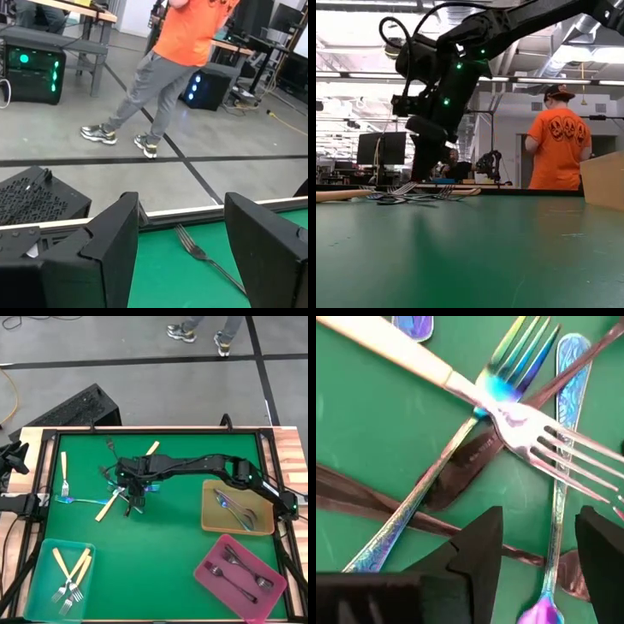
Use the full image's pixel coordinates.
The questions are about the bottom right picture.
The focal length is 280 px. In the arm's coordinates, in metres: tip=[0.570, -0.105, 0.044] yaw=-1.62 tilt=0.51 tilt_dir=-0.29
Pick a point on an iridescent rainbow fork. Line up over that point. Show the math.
Iridescent rainbow fork: pixel (429, 477)
Where the gripper would land: (522, 515)
Offset right in the image ≈ -0.048 m
Offset up in the image ≈ 0.019 m
Image right, in the arm's axes = (cos(yaw), sin(yaw)) = (cos(-1.62), sin(-1.62)) = (-0.049, -0.999)
Image up, in the arm's axes = (-sin(yaw), cos(yaw)) = (0.999, -0.049)
Move = offset right * image right + offset up * image up = -0.048 * (-0.049, -0.999) + 0.019 * (0.999, -0.049) = (0.021, 0.047) m
Goal = tip + move = (0.570, -0.105) + (0.021, 0.047) = (0.591, -0.058) m
Distance to move = sqrt(0.021^2 + 0.047^2) = 0.051 m
Lined up to begin with (within 0.02 m)? 0.051 >= 0.02, so no
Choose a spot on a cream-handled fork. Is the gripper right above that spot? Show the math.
Cream-handled fork: pixel (518, 424)
Where the gripper would land: (522, 515)
Offset right in the image ≈ -0.004 m
Offset up in the image ≈ 0.047 m
Image right, in the arm's axes = (cos(yaw), sin(yaw)) = (cos(-1.62), sin(-1.62)) = (-0.049, -0.999)
Image up, in the arm's axes = (-sin(yaw), cos(yaw)) = (0.999, -0.049)
Move = offset right * image right + offset up * image up = -0.004 * (-0.049, -0.999) + 0.047 * (0.999, -0.049) = (0.047, 0.002) m
Goal = tip + move = (0.570, -0.105) + (0.047, 0.002) = (0.617, -0.103) m
Distance to move = sqrt(0.047^2 + 0.002^2) = 0.047 m
Lined up (within 0.02 m)? 0.047 >= 0.02, so no
